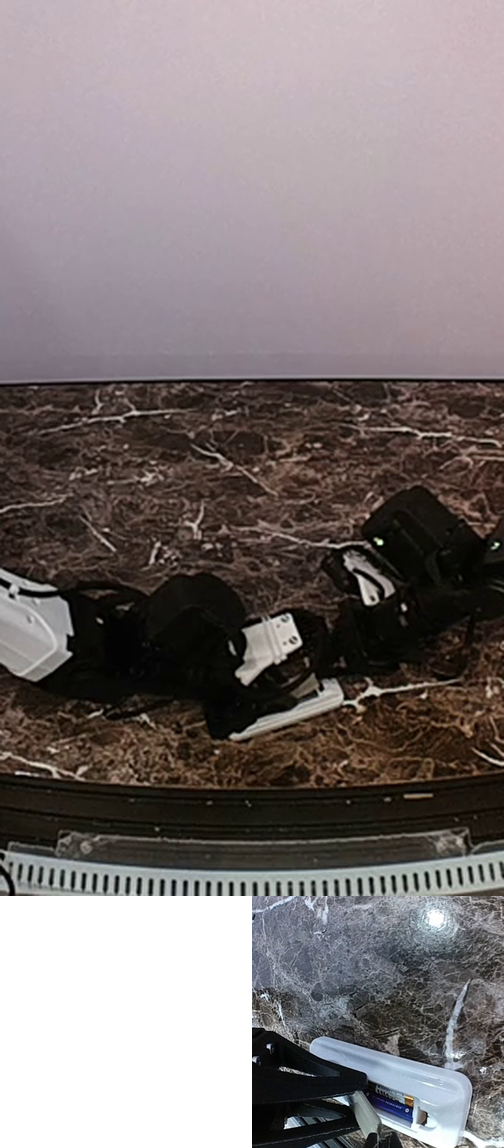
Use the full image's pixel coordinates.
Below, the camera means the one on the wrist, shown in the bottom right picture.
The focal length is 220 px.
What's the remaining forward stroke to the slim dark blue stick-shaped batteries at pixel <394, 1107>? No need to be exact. About 3 centimetres.
